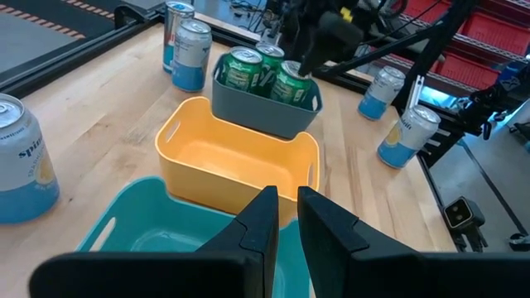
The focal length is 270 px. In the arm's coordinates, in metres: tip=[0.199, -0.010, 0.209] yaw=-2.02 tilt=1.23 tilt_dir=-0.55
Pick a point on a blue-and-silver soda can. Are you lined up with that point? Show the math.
Blue-and-silver soda can: at (28, 180)
Going straight down, the gripper lands: below the image
Gap right in the image ≈ -0.198 m
Gap up in the image ≈ 0.100 m
Image right, in the arm's axes = (cos(yaw), sin(yaw)) = (cos(-2.02), sin(-2.02)) = (-0.434, -0.901)
Image up, in the arm's axes = (-sin(yaw), cos(yaw)) = (0.901, -0.434)
Move = gap right · image right + gap up · image up = -0.198 · (-0.434, -0.901) + 0.100 · (0.901, -0.434) = (0.176, 0.135) m
New position = tip + move = (0.199, -0.010) + (0.176, 0.135) = (0.375, 0.125) m
Distance to move = √(0.176² + 0.135²) = 0.222 m
Lined up (within 0.02 m)? 0.222 ≥ 0.02, so no
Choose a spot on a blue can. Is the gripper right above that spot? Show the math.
Blue can: at (194, 31)
Going straight down, the gripper lands: below the image
Gap right in the image ≈ -0.119 m
Gap up in the image ≈ 0.419 m
Image right, in the arm's axes = (cos(yaw), sin(yaw)) = (cos(-2.02), sin(-2.02)) = (-0.434, -0.901)
Image up, in the arm's axes = (-sin(yaw), cos(yaw)) = (0.901, -0.434)
Move = gap right · image right + gap up · image up = -0.119 · (-0.434, -0.901) + 0.419 · (0.901, -0.434) = (0.429, -0.075) m
New position = tip + move = (0.199, -0.010) + (0.429, -0.075) = (0.628, -0.085) m
Distance to move = √(0.429² + (-0.075)²) = 0.436 m
Lined up (within 0.02 m)? 0.436 ≥ 0.02, so no
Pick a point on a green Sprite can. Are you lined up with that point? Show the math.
Green Sprite can: at (273, 54)
Going straight down, the gripper lands: below the image
Gap right in the image ≈ 0.025 m
Gap up in the image ≈ 0.411 m
Image right, in the arm's axes = (cos(yaw), sin(yaw)) = (cos(-2.02), sin(-2.02)) = (-0.434, -0.901)
Image up, in the arm's axes = (-sin(yaw), cos(yaw)) = (0.901, -0.434)
Move = gap right · image right + gap up · image up = 0.025 · (-0.434, -0.901) + 0.411 · (0.901, -0.434) = (0.359, -0.201) m
New position = tip + move = (0.199, -0.010) + (0.359, -0.201) = (0.558, -0.211) m
Distance to move = √(0.359² + (-0.201)²) = 0.411 m
Lined up (within 0.02 m)? 0.411 ≥ 0.02, so no
